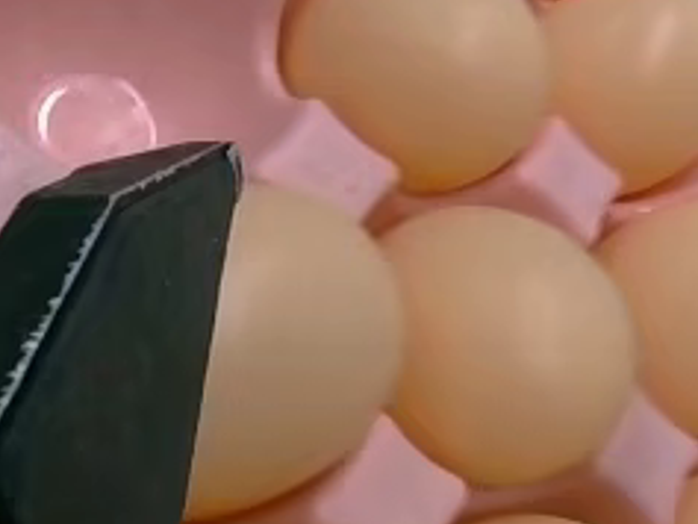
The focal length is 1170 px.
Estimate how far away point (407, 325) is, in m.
0.155
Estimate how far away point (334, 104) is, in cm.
17.1
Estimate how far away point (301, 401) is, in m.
0.132
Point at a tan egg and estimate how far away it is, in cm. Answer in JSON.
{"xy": [522, 348], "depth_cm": 15.5}
